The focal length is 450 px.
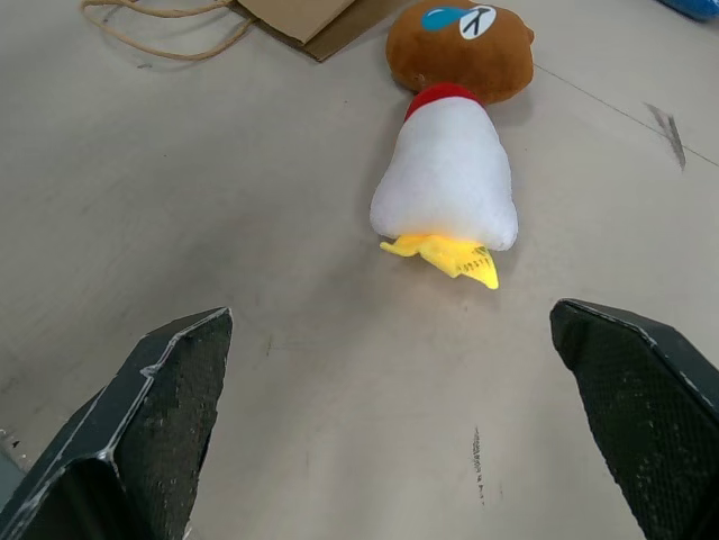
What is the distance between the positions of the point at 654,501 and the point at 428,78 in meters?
0.258

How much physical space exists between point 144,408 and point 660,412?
7.8 cm

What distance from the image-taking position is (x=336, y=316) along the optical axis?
21.1 cm

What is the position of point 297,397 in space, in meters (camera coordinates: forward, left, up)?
(0.189, 0.024, -0.054)

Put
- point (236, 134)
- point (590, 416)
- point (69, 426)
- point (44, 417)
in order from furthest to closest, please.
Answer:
1. point (236, 134)
2. point (44, 417)
3. point (590, 416)
4. point (69, 426)

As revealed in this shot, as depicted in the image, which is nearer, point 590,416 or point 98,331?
point 590,416

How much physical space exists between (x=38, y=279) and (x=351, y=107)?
197mm

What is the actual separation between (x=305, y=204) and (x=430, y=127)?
7.7cm

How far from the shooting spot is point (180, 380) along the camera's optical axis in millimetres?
74

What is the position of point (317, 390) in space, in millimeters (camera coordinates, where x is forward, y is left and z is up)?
(192, 16, -52)

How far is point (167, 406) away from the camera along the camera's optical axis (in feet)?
0.227

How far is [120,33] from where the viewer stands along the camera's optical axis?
286 mm

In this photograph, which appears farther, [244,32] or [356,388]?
[244,32]

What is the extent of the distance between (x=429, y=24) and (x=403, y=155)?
0.359ft

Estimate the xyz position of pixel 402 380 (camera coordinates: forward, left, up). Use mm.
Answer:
(200, -22, -49)

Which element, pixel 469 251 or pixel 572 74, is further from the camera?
pixel 572 74

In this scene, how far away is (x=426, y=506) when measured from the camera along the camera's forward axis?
174 mm

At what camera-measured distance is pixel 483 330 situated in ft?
0.713

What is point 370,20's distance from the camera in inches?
12.92

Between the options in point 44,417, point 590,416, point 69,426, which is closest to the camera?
point 69,426

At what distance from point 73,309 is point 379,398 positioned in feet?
0.460

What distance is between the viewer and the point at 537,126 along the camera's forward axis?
299 mm

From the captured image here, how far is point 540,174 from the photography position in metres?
0.276
